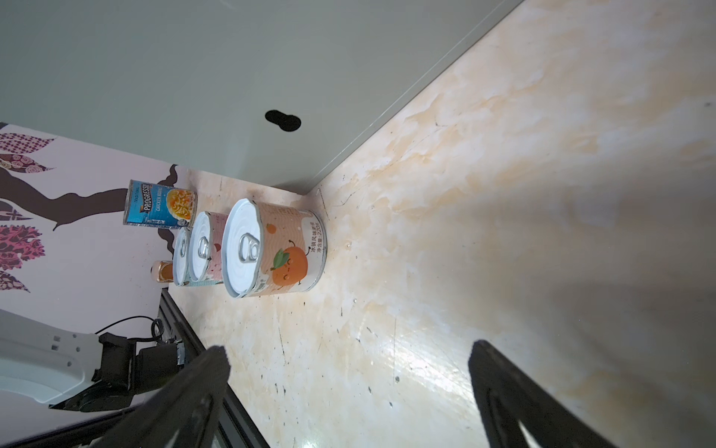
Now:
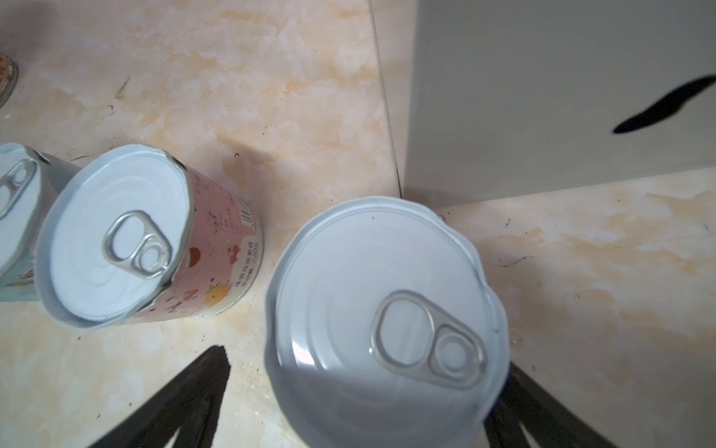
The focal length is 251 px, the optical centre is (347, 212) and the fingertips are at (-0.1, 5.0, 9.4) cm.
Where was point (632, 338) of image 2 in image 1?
[397, 221]
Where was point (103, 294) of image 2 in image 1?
[243, 280]
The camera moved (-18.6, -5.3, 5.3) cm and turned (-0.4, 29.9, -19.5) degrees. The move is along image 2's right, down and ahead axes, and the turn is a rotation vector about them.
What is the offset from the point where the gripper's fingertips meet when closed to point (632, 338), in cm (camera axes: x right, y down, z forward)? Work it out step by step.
In image 1: (397, 221)
Lens distortion: small
Corrected for the turn = (397, 221) rotated by (0.4, -29.9, 19.5) degrees = (259, 213)
Shift in x = 259 - 632 = -373 px
Pixels from centre = 259 - 347 = -88 px
Depth = (focal length * move right - pixels from centre * move ahead) / shift = (251 * (-18.6) - (-88) * 5.3) / (-373) = (-4668.6 - (-466.4)) / (-373) = -4202.2 / (-373) = 11.3 cm
Right of the camera ≈ 12.8 cm
Down from the camera ≈ 5.3 cm
Offset = (right, down, depth) - fingertips = (12.8, 5.3, 11.3) - (-0.1, 5.0, 9.4) = (12.9, 0.3, 1.9) cm
Would closing now pinch that exact spot? no
